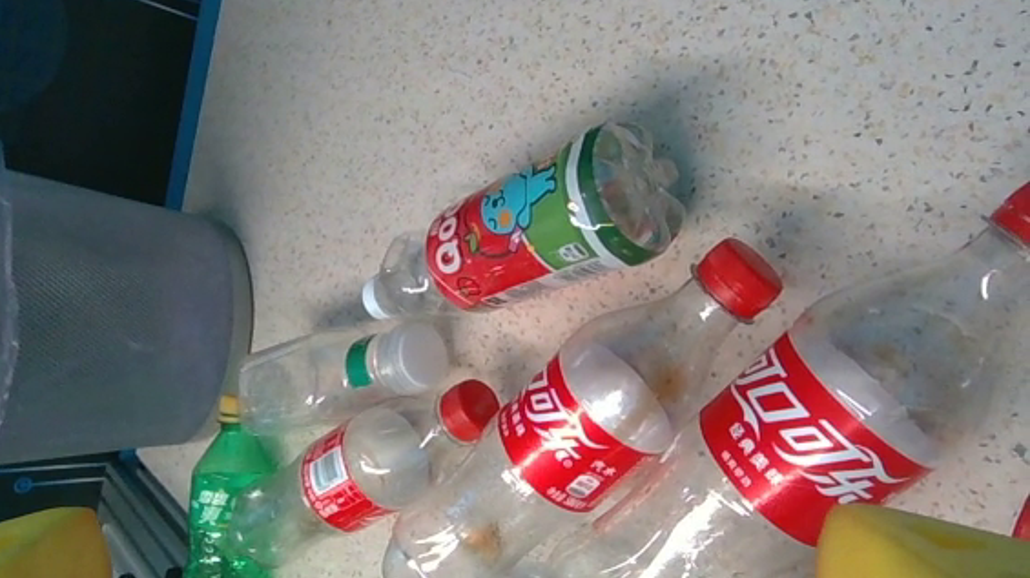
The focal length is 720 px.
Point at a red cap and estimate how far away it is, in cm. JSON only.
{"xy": [731, 272], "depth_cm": 26.6}
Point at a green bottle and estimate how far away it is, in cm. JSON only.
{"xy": [237, 462], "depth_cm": 52.4}
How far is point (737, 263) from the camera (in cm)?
26.6
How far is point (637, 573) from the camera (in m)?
0.275
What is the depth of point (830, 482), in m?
0.224
